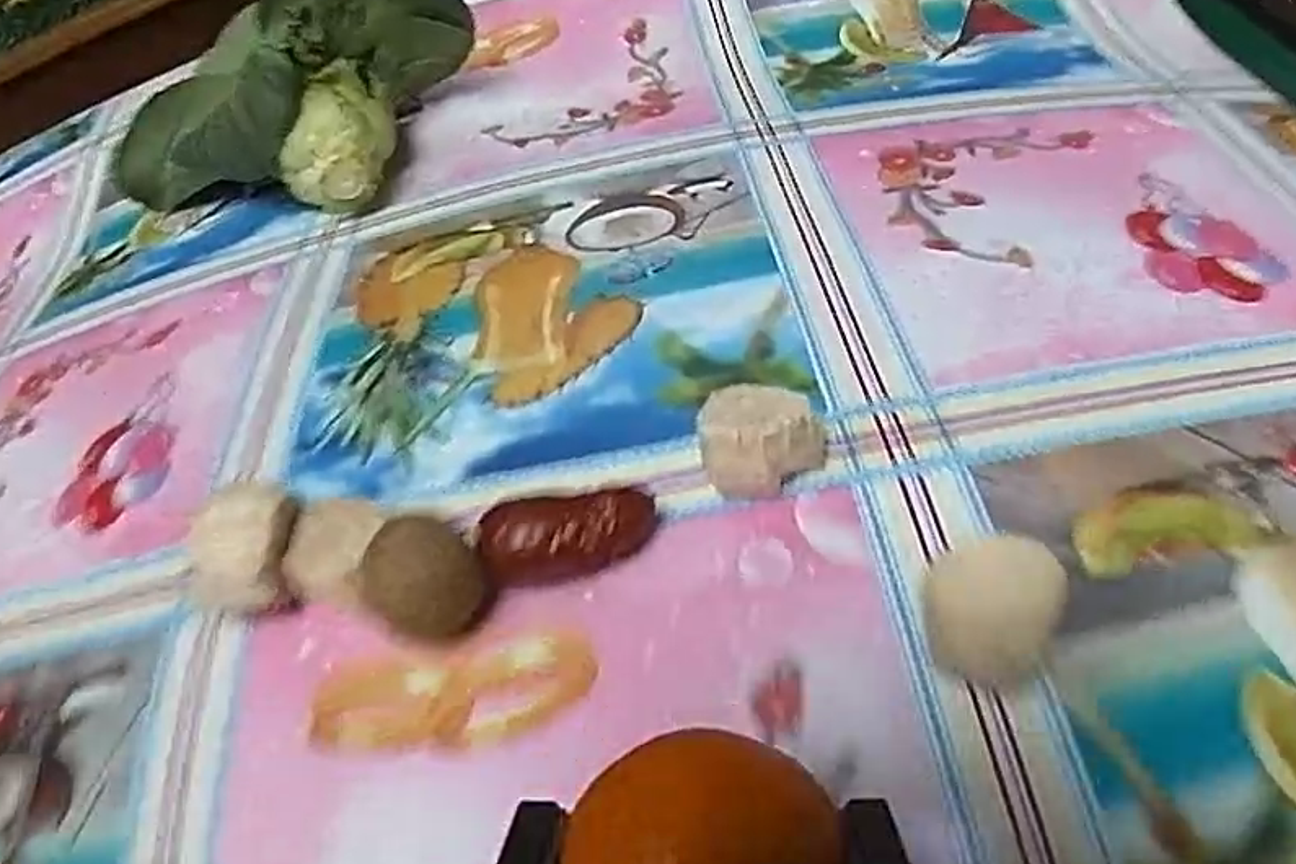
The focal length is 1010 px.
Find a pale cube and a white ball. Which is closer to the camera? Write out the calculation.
Pale cube: pixel (757, 440), depth ≈ 17.3 cm
White ball: pixel (990, 612), depth ≈ 14.2 cm
Comparison: 14.2 < 17.3
Closer: white ball
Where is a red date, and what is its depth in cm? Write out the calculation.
Position in the image: (568, 535)
Endpoints: (478, 550), (659, 524)
Apparent size = √((659 - 478)² + (550 - 524)²) = 183 px
Physical size ≈ 3.1 cm
Depth = focal length · physical size / apparent size = 1010 · 3.1 / 183 = 17.1 cm
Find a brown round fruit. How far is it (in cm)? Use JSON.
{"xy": [421, 577], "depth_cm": 15.9}
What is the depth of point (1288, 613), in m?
0.146
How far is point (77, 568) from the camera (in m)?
0.202
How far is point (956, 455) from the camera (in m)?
0.181
